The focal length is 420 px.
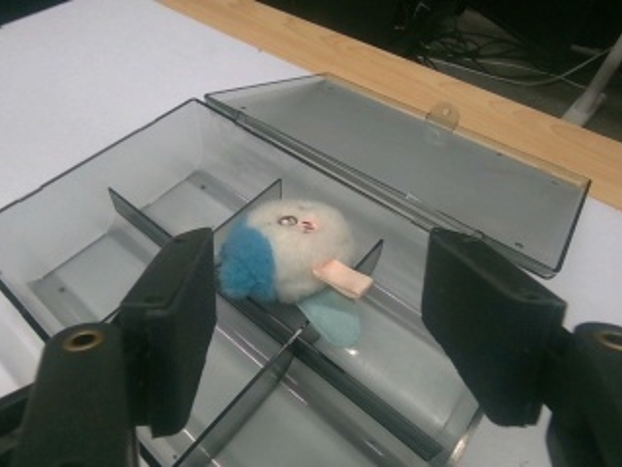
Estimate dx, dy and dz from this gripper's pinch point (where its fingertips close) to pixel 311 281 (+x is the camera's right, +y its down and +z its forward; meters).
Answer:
(0.001, 0.011, 0.041)

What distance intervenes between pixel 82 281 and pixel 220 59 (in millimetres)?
220

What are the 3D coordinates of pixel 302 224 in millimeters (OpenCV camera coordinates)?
(-4, -3, 162)

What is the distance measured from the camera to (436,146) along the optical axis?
26.6 centimetres

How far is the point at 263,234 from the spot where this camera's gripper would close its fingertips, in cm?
5.0

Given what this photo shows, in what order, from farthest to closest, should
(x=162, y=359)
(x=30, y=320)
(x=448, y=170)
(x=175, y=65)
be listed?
1. (x=175, y=65)
2. (x=448, y=170)
3. (x=30, y=320)
4. (x=162, y=359)

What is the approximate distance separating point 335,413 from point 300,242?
67 millimetres

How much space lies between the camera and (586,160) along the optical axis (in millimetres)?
294

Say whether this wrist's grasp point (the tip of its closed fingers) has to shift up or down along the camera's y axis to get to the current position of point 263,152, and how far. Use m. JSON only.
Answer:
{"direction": "up", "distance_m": 0.046}

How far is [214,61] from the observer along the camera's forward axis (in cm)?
33.3

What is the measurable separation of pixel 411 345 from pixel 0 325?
7.10 inches

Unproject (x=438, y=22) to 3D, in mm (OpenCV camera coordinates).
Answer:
(538, -900, 1847)

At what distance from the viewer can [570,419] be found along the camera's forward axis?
0.220 ft

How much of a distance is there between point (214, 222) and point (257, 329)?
7.0cm

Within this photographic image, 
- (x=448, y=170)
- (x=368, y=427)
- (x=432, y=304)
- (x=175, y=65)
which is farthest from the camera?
(x=175, y=65)

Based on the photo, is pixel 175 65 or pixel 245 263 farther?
pixel 175 65

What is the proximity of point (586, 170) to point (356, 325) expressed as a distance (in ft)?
0.739

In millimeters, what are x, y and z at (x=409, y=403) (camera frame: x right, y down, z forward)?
(37, 66, 167)

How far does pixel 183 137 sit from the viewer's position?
223 mm

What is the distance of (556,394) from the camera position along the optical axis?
71 millimetres

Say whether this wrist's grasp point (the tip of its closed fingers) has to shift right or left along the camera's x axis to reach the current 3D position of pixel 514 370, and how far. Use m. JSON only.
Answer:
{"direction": "right", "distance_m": 0.037}

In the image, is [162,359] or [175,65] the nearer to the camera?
[162,359]

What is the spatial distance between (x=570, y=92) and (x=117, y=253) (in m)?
1.827

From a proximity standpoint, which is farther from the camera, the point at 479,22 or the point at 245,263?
the point at 479,22

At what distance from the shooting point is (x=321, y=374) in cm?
16.1

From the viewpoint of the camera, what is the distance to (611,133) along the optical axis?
1435mm

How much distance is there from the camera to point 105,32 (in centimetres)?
36.1
